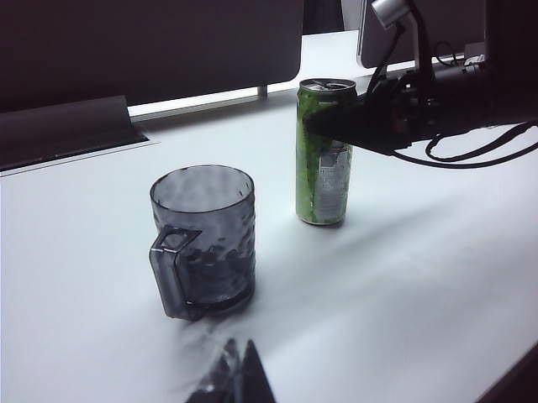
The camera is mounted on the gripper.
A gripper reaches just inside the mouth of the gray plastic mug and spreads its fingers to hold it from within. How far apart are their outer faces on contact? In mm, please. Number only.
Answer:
66
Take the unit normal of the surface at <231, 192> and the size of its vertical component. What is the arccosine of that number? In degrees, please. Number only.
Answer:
88
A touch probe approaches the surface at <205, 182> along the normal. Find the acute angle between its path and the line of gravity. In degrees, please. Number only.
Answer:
88
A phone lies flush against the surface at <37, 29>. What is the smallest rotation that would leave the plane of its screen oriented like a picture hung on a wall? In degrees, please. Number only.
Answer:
4
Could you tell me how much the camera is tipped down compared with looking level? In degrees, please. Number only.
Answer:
30
